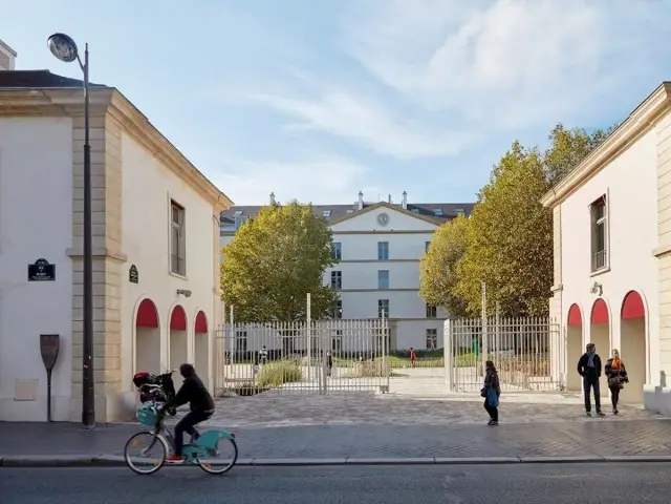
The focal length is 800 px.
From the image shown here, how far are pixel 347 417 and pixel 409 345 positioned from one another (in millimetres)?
53370

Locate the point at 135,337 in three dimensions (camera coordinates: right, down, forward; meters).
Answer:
(-4.50, 1.93, 17.94)

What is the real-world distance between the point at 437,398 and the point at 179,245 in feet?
27.1

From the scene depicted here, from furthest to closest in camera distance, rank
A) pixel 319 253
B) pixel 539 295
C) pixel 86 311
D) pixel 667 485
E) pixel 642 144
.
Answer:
pixel 319 253
pixel 539 295
pixel 642 144
pixel 86 311
pixel 667 485

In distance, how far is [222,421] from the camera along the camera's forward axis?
16578 mm

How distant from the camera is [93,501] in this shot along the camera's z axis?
875cm

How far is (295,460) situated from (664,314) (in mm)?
9372

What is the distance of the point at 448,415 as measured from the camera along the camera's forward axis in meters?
17.3

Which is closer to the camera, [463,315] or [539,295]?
[539,295]

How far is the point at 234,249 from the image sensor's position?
180 ft

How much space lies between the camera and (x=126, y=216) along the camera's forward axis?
17031 millimetres

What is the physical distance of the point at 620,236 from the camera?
65.0 feet

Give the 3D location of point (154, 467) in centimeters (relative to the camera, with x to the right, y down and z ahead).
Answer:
(-239, 285, 1054)

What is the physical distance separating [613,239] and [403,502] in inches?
540

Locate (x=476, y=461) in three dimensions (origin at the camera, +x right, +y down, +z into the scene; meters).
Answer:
(2.02, 2.99, 11.39)

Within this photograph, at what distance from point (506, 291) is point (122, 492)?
2765cm

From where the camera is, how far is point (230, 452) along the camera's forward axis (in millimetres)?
10461

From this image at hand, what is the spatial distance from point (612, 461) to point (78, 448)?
802 centimetres

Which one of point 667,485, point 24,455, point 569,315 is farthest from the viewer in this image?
point 569,315

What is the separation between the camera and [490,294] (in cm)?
3556

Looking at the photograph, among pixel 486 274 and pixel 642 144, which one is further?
pixel 486 274

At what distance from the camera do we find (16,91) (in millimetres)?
15852

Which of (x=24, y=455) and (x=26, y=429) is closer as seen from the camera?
(x=24, y=455)
